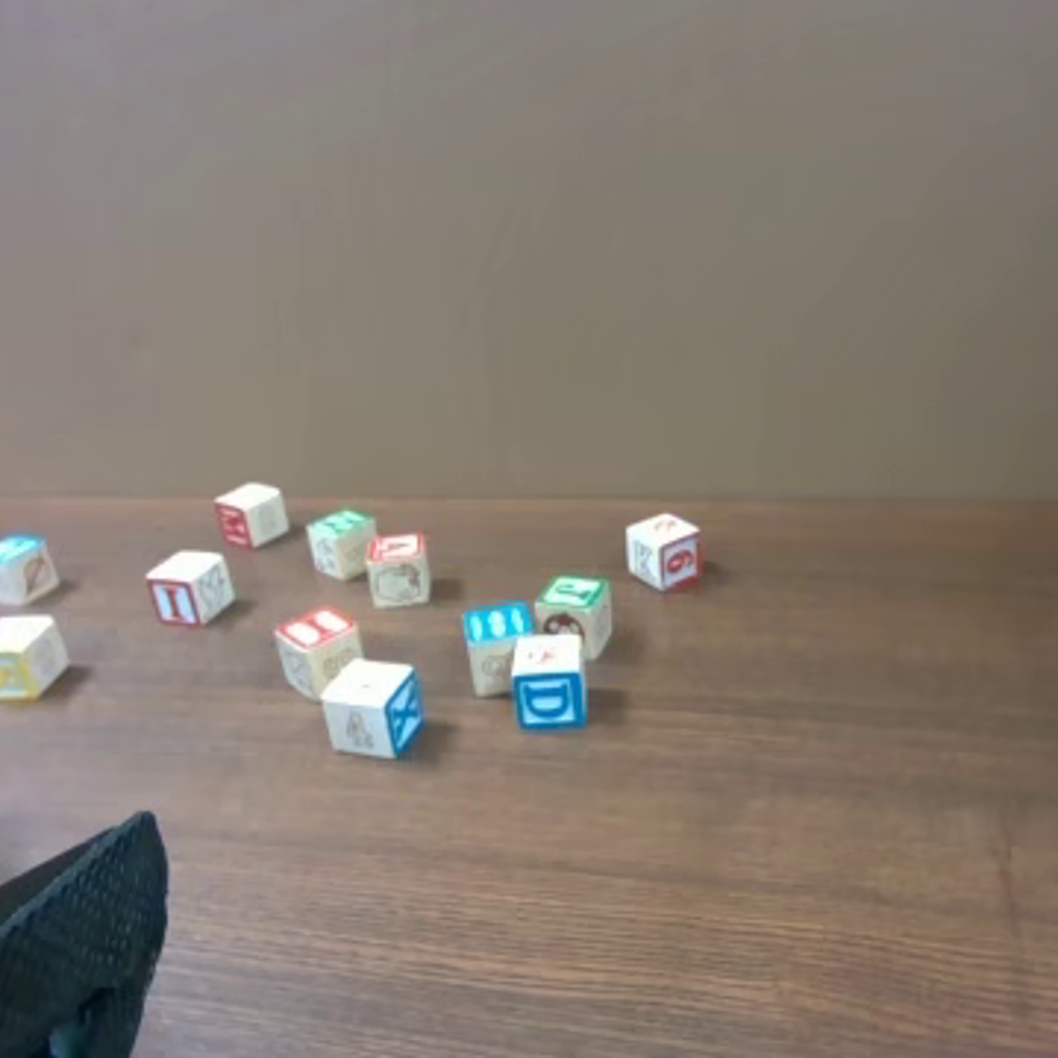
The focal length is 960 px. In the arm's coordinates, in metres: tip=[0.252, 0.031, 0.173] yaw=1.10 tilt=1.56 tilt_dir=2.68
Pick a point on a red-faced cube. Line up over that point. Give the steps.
Red-faced cube: pixel (665, 539)
Spot straight below the gripper: below the picture
Offset right in the picture ≈ 0.008 m
Offset up in the picture ≈ 0.389 m
Picture right, in the arm's axes = (cos(yaw), sin(yaw)) = (cos(1.10), sin(1.10)) = (0.454, 0.891)
Picture up, in the arm's axes = (-sin(yaw), cos(yaw)) = (-0.891, 0.454)
Move = offset right × picture right + offset up × picture up = 0.008 × (0.454, 0.891) + 0.389 × (-0.891, 0.454) = (-0.343, 0.184) m
Goal = tip + move = (0.252, 0.031) + (-0.343, 0.184) = (-0.091, 0.215) m
Distance to move = √((-0.343)² + 0.184²) = 0.389 m
Lined up already (within 0.02 m)? 0.389 ≥ 0.02, so no
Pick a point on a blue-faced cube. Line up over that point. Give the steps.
Blue-faced cube: pixel (371, 695)
Spot straight below the gripper: below the picture
Offset right in the picture ≈ -0.118 m
Offset up in the picture ≈ 0.259 m
Picture right, in the arm's axes = (cos(yaw), sin(yaw)) = (cos(1.10), sin(1.10)) = (0.454, 0.891)
Picture up, in the arm's axes = (-sin(yaw), cos(yaw)) = (-0.891, 0.454)
Move = offset right × picture right + offset up × picture up = -0.118 × (0.454, 0.891) + 0.259 × (-0.891, 0.454) = (-0.284, 0.012) m
Goal = tip + move = (0.252, 0.031) + (-0.284, 0.012) = (-0.032, 0.043) m
Distance to move = √((-0.284)² + 0.012²) = 0.284 m
Lined up already (within 0.02 m)? 0.284 ≥ 0.02, so no
